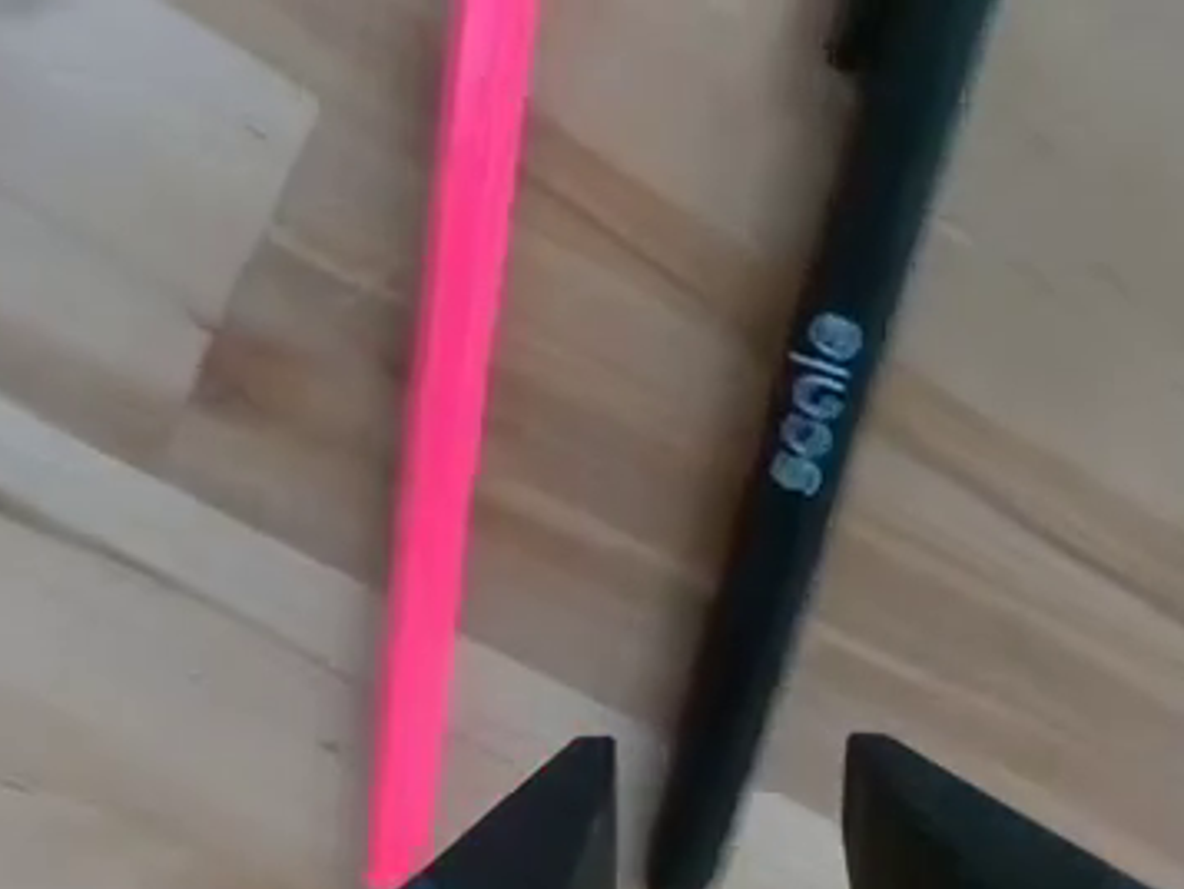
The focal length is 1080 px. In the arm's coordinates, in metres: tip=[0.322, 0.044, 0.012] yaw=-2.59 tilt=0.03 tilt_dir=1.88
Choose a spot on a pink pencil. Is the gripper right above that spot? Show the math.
Pink pencil: at (446, 429)
Where the gripper would land: (733, 694)
Gap right in the image ≈ -0.031 m
Gap up in the image ≈ 0.032 m
Image right, in the arm's axes = (cos(yaw), sin(yaw)) = (cos(-2.59), sin(-2.59)) = (-0.852, -0.524)
Image up, in the arm's axes = (-sin(yaw), cos(yaw)) = (0.524, -0.852)
Move = gap right × image right + gap up × image up = -0.031 × (-0.852, -0.524) + 0.032 × (0.524, -0.852) = (0.043, -0.011) m
Target = tip + move = (0.322, 0.044) + (0.043, -0.011) = (0.365, 0.033) m
Length of the move = √(0.043² + (-0.011)²) = 0.044 m
Lined up (within 0.02 m)? 0.044 ≥ 0.02, so no
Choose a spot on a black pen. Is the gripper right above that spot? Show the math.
Black pen: at (787, 495)
Where the gripper would land: (733, 694)
Gap right in the image ≈ 0.005 m
Gap up in the image ≈ 0.025 m
Image right, in the arm's axes = (cos(yaw), sin(yaw)) = (cos(-2.59), sin(-2.59)) = (-0.852, -0.524)
Image up, in the arm's axes = (-sin(yaw), cos(yaw)) = (0.524, -0.852)
Move = gap right × image right + gap up × image up = 0.005 × (-0.852, -0.524) + 0.025 × (0.524, -0.852) = (0.009, -0.024) m
Target = tip + move = (0.322, 0.044) + (0.009, -0.024) = (0.331, 0.020) m
Length of the move = √(0.009² + (-0.024)²) = 0.026 m
Lined up (within 0.02 m)? 0.026 ≥ 0.02, so no
